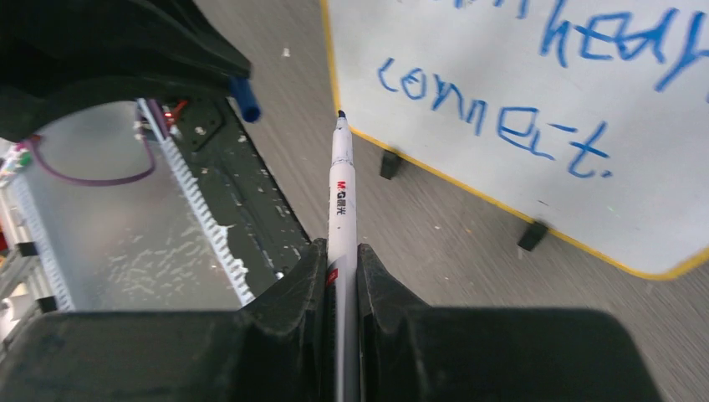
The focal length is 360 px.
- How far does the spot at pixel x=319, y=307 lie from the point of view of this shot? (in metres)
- The spot at pixel x=319, y=307 sits about 0.091 metres away.
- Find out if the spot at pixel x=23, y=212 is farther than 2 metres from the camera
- nope
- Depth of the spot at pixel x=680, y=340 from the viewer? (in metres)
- Approximately 0.275 metres.
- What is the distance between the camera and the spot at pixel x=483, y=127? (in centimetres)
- Maybe 25.9 centimetres.
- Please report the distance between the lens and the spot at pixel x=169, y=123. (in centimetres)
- Close to 51.2 centimetres.
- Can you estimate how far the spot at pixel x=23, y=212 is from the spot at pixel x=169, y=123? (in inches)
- roughly 17.1 inches
